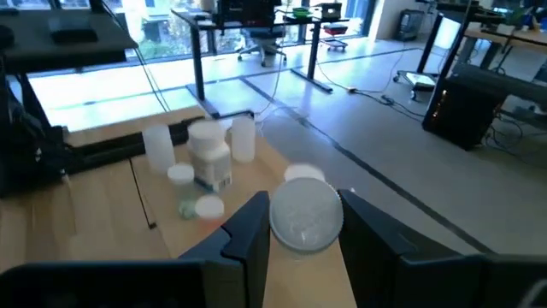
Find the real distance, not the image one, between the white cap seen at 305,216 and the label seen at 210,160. 9.4 in
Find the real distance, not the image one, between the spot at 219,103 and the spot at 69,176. 86.5 in
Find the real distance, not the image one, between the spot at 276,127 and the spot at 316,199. 92.0 in
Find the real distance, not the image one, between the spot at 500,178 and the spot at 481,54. 55.1 in
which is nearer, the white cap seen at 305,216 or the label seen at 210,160 The white cap
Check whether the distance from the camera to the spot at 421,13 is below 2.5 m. No
